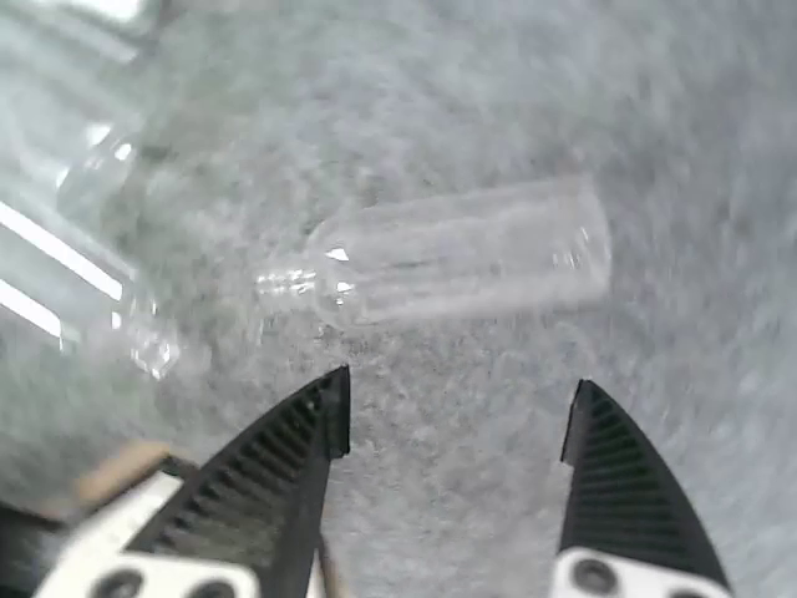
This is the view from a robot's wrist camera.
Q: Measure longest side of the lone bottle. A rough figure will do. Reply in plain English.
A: The longest visible dimension of the lone bottle is 14 centimetres.
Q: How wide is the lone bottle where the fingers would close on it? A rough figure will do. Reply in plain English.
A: In reality, the lone bottle is 5 centimetres wide.
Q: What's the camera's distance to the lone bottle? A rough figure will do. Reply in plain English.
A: From where the picture was taken, the lone bottle is about 21 centimetres away.
